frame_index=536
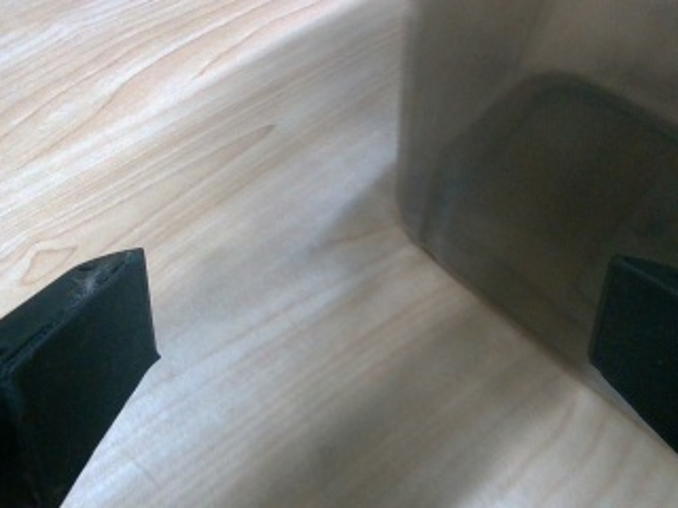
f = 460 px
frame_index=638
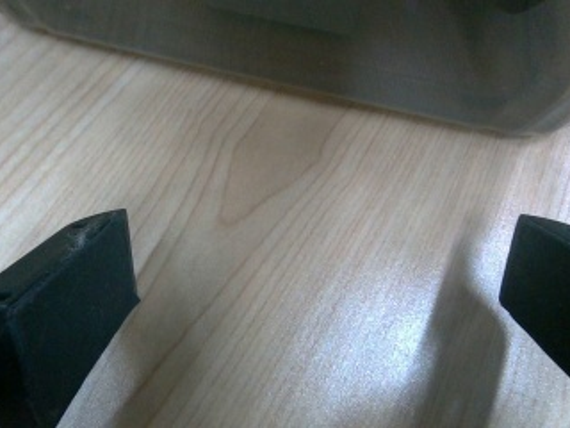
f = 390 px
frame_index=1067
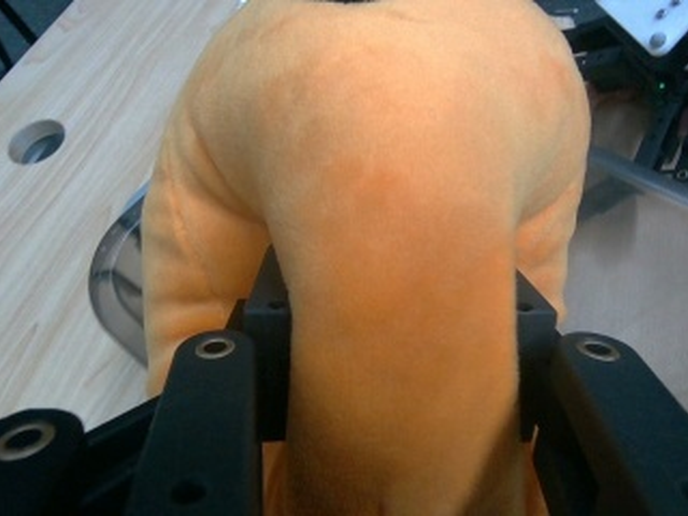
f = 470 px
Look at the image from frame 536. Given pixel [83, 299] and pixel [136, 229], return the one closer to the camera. pixel [83, 299]
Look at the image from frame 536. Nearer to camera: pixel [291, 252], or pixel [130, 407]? pixel [130, 407]
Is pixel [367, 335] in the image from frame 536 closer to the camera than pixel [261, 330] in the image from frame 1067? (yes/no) No.
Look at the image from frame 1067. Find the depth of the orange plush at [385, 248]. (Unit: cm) 7.1
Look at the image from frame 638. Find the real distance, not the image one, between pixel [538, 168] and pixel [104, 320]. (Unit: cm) 12.3
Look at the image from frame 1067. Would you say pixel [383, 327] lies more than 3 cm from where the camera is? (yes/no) Yes.
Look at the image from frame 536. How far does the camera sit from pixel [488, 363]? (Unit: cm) 15.3
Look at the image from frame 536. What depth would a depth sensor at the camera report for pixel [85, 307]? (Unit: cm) 6.8
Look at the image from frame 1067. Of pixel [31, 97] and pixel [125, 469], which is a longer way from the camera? pixel [31, 97]
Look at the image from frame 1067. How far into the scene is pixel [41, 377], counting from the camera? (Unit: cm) 29.2
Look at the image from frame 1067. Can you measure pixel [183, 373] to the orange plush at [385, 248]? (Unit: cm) 3.5
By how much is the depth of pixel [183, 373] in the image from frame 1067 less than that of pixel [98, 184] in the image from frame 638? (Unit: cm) 3.9
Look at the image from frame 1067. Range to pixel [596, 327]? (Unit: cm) 27.7
